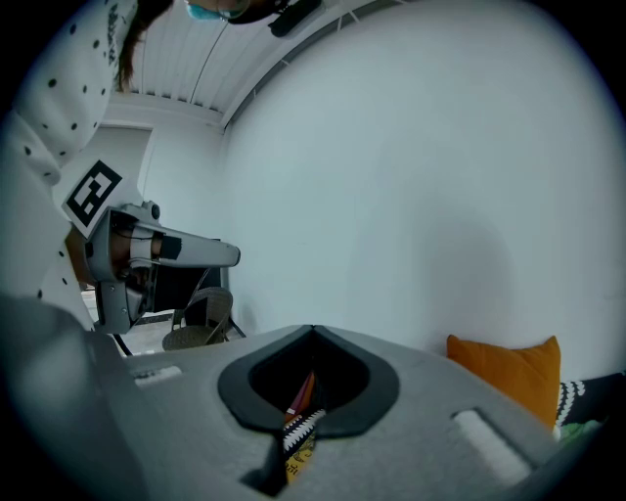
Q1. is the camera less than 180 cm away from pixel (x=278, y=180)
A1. Yes

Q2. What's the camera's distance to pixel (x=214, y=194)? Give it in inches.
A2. Pixel (x=214, y=194) sits about 63.0 in away.

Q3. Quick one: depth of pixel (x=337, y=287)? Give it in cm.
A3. That's 54.4 cm.

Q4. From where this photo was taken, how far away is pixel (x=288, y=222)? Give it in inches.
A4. 28.9 in from the camera.

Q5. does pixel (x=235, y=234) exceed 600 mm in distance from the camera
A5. Yes

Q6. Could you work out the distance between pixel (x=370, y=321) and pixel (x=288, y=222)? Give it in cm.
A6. approx 57.3 cm

